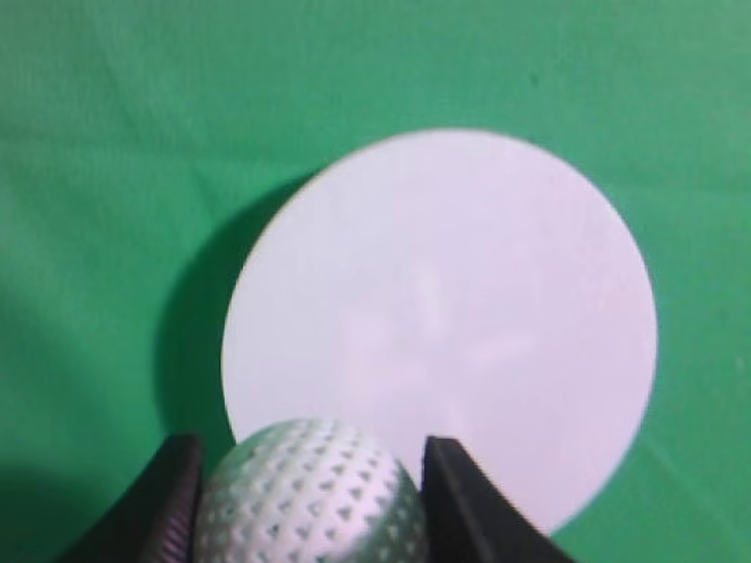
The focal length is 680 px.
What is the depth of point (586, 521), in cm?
20.2
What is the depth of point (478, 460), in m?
0.197
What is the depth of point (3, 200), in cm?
20.0
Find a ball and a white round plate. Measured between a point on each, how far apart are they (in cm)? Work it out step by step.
Ball: pixel (311, 545), depth: about 9.5 cm
White round plate: pixel (451, 287), depth: about 18.9 cm
Difference in the image plane: about 5.5 cm
Depth difference = 18.9 - 9.5 = 9.4 cm
Straight-line distance = sqrt(difference in the image plane^2 + depth difference^2) = sqrt(5.5^2 + 9.4^2) = 10.9 cm
